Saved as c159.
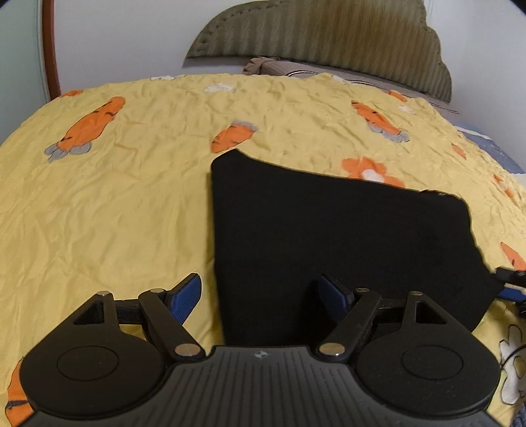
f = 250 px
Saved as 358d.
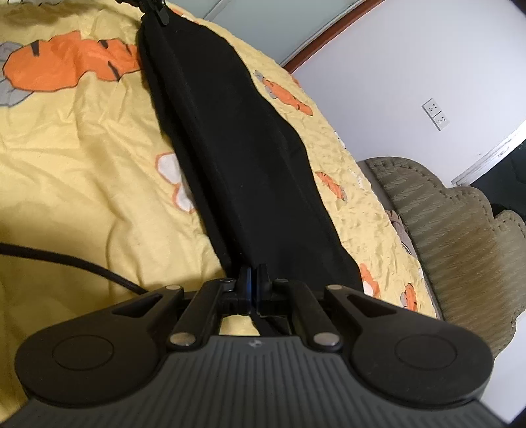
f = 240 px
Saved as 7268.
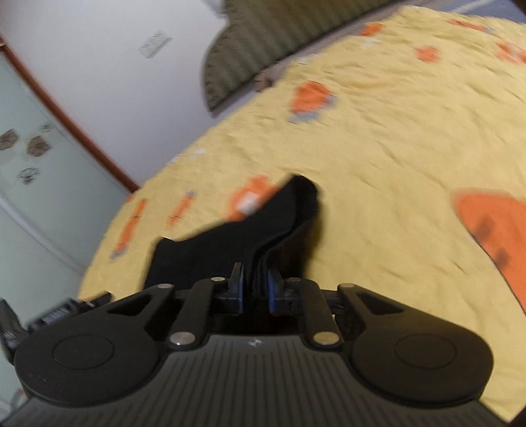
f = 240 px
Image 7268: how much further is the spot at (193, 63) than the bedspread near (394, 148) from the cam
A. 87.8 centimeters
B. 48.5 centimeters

A

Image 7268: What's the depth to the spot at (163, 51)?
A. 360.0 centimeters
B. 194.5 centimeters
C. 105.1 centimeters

C

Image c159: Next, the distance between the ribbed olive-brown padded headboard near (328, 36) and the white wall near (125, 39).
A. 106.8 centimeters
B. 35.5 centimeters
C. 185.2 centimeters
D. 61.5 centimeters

A

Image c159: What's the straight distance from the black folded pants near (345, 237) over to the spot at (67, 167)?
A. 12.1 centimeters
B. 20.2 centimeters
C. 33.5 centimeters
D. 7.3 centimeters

C

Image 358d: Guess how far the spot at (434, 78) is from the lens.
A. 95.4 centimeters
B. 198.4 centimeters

A

